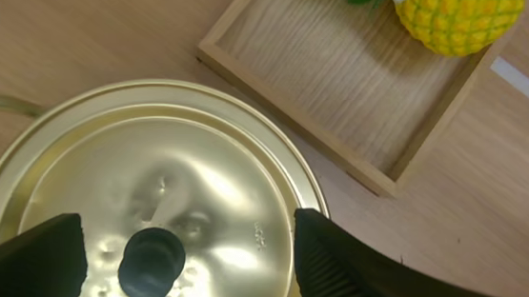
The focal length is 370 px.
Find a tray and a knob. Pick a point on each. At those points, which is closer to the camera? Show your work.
Tray: pixel (294, 122), depth ~ 23.7 cm
Knob: pixel (150, 264), depth ~ 14.5 cm
Compare the depths: 14.5 < 23.7
Answer: knob
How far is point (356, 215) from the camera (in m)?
0.26
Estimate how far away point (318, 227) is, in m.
0.10
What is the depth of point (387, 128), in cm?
25.3
